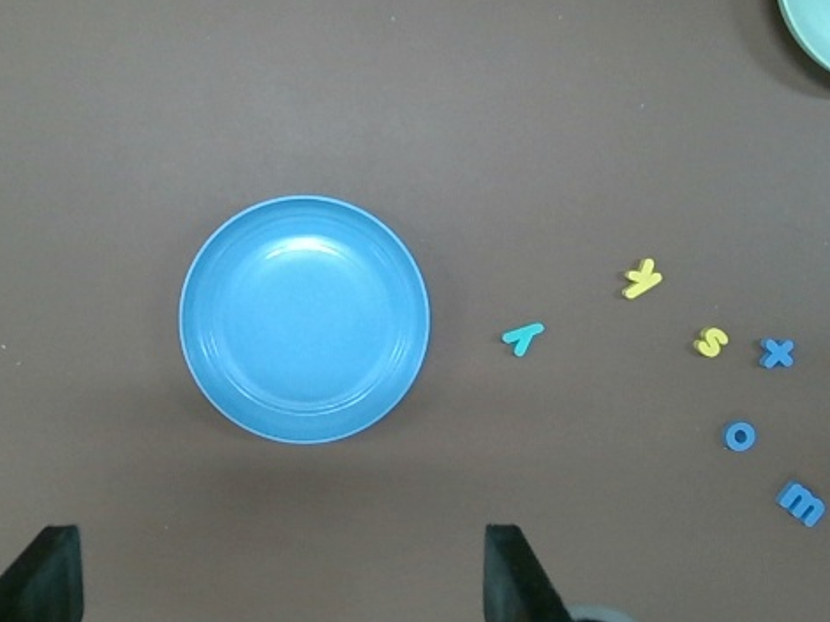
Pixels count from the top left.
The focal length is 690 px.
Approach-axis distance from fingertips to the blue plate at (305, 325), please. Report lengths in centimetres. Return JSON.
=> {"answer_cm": 39.5}
